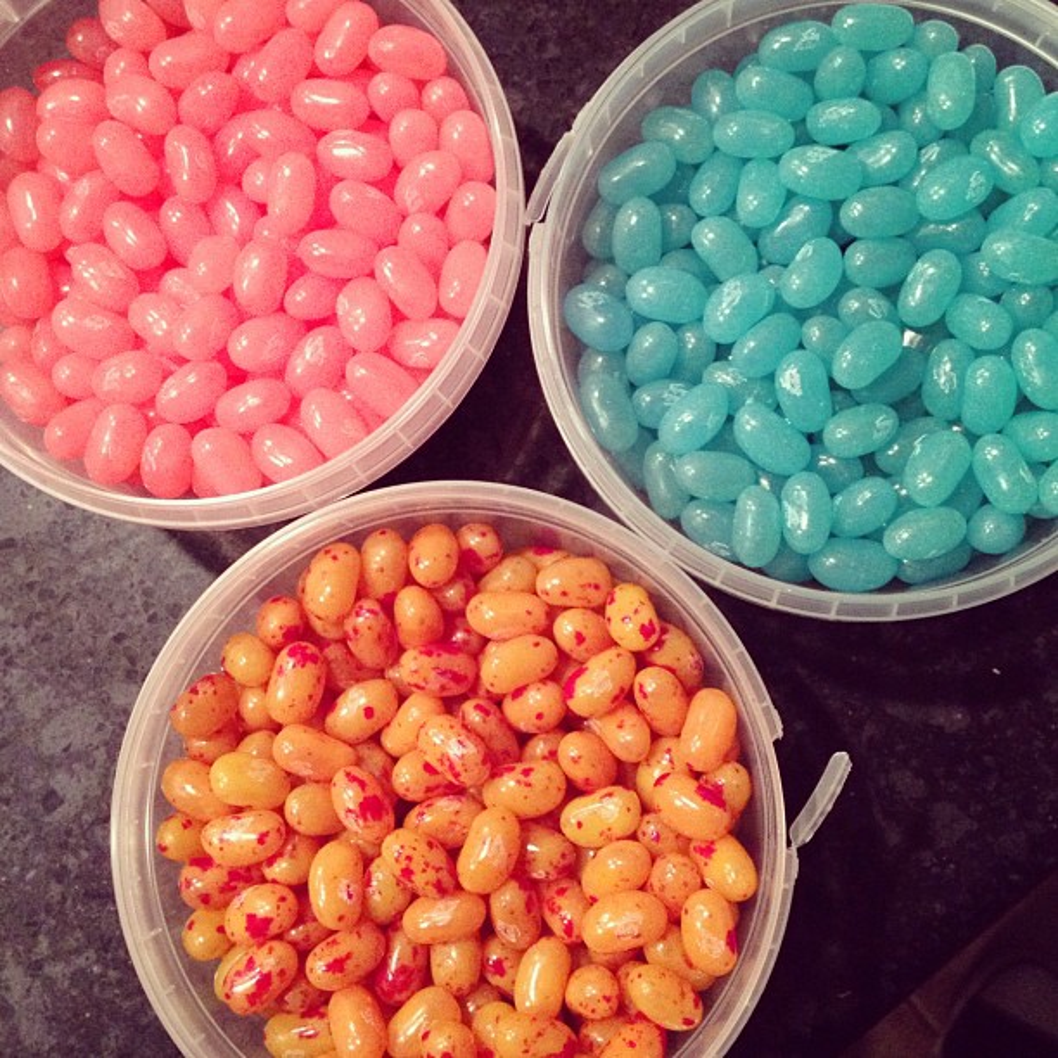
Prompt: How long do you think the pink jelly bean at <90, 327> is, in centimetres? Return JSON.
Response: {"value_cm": 1.8}

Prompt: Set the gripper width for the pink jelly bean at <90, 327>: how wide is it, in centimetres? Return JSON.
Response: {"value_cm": 1.0}

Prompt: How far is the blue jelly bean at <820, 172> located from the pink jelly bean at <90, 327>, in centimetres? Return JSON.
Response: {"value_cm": 15.4}

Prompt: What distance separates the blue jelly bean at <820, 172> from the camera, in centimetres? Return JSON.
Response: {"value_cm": 33.7}

